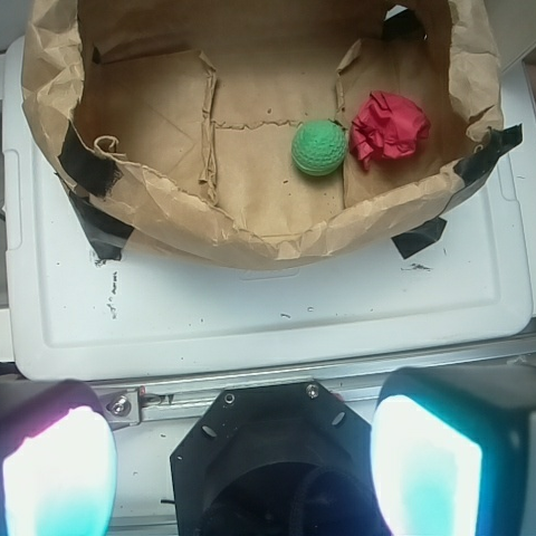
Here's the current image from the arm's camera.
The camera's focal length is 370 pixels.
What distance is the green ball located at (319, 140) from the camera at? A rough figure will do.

Approx. 10 inches

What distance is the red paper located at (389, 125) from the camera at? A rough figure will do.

Approx. 10 inches

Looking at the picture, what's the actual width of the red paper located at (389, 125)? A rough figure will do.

Approx. 2 inches

